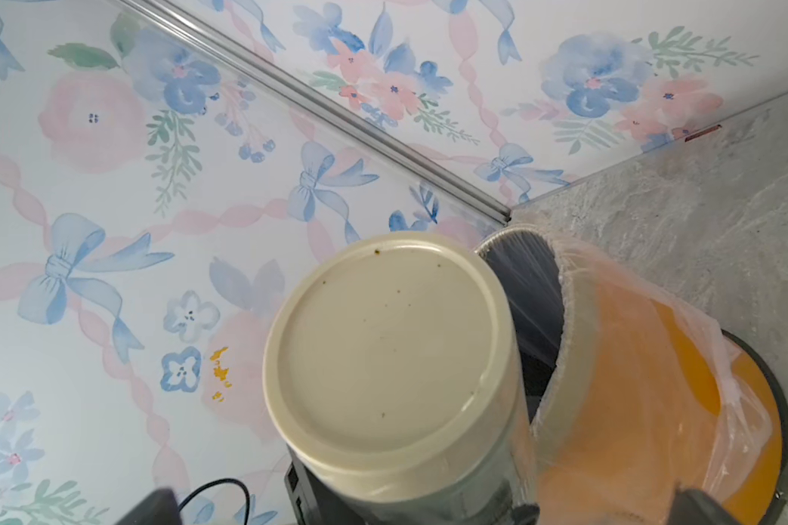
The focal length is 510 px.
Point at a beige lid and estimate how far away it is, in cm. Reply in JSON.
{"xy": [394, 377], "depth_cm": 14.9}
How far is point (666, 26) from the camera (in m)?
0.598
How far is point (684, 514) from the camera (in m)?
0.090
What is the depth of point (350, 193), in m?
0.944
